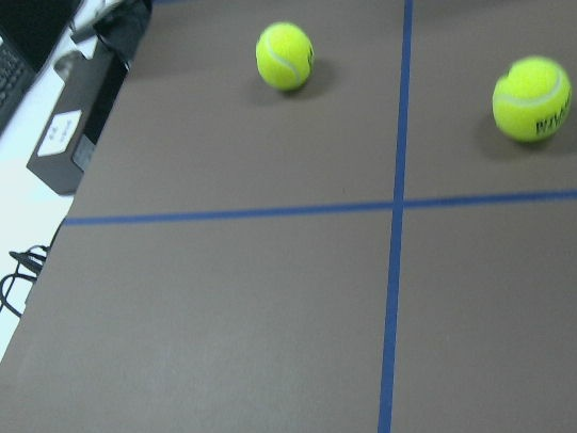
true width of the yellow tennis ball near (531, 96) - 69 millimetres.
